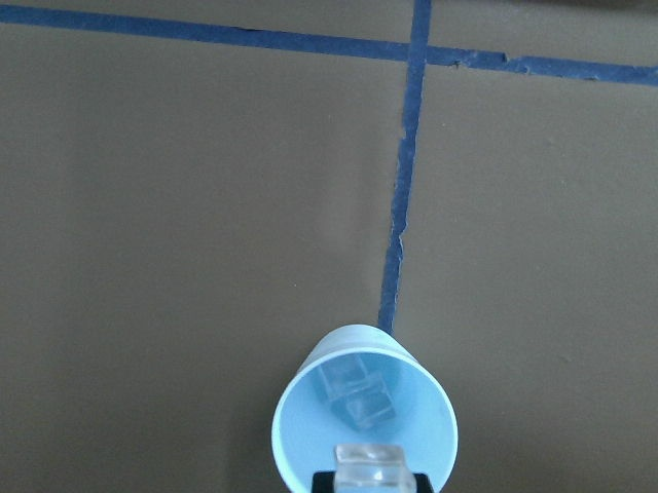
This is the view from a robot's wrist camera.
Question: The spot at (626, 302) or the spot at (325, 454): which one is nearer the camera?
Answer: the spot at (325, 454)

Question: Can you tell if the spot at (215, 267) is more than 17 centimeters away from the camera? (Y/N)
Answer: Y

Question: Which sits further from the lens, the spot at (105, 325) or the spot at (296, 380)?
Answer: the spot at (105, 325)

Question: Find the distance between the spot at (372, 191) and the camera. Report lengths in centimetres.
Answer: 26.9 centimeters

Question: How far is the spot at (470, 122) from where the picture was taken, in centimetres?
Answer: 26.5 centimeters

